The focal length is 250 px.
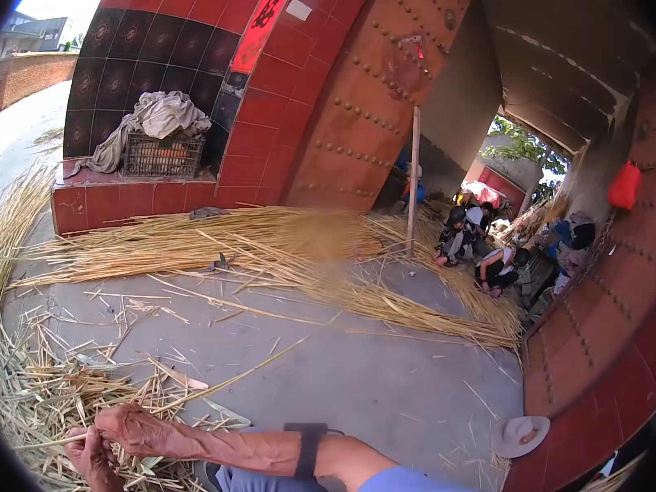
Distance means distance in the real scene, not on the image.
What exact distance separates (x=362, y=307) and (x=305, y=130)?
109.3 cm

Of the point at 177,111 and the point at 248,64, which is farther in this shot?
the point at 248,64

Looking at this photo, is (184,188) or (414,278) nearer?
(184,188)

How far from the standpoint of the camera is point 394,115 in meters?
1.76

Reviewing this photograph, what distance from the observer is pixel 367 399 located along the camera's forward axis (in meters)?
0.86

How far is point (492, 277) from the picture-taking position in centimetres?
186.5

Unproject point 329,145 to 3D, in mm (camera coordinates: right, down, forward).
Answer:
(9, -680, 1614)

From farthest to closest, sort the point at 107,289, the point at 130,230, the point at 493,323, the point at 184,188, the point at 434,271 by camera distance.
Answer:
the point at 434,271 > the point at 493,323 > the point at 184,188 > the point at 130,230 > the point at 107,289

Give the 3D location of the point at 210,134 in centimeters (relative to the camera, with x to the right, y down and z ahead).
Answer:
(-68.3, -64.0, 124.5)

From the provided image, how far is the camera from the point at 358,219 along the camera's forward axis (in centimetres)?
204.0

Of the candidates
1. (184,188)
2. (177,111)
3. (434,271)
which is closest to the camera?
(177,111)

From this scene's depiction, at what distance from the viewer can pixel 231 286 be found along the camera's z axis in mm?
1081

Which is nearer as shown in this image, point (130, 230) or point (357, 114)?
point (130, 230)

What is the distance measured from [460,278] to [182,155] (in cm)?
223.2

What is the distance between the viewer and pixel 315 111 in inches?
54.53

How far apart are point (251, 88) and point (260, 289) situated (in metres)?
0.99

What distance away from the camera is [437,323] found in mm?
1347

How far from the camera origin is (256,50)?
922 mm

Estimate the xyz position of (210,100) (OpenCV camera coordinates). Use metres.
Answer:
(-0.689, -0.837, 1.175)

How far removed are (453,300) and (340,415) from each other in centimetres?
127.1

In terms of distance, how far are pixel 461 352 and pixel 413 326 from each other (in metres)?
0.36

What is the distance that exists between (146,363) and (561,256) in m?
2.67

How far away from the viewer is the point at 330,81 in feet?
4.24
